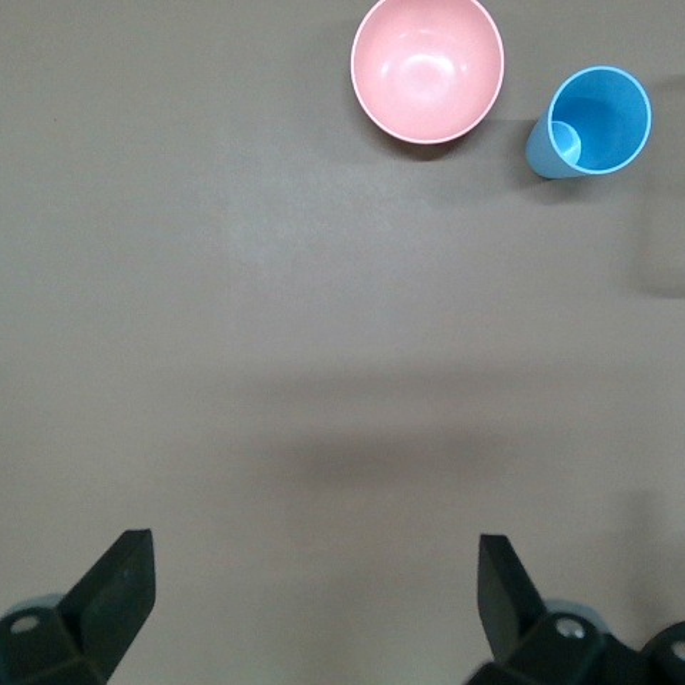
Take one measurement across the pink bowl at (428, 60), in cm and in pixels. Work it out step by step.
Physical size ≈ 13.4 cm
Edge pixels: (351, 72), (503, 72)
Apparent size = 503 - 351 = 152 px
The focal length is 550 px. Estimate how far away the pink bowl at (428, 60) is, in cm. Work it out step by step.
Distance = focal length * physical size / apparent size = 550 * 13.4 / 152 = 48.5 cm
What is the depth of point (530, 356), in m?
0.57
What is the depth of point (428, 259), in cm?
55.5
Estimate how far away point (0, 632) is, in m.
0.10
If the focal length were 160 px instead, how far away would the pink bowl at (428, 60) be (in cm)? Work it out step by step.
Distance = focal length * physical size / apparent size = 160 * 13.4 / 152 = 14.1 cm
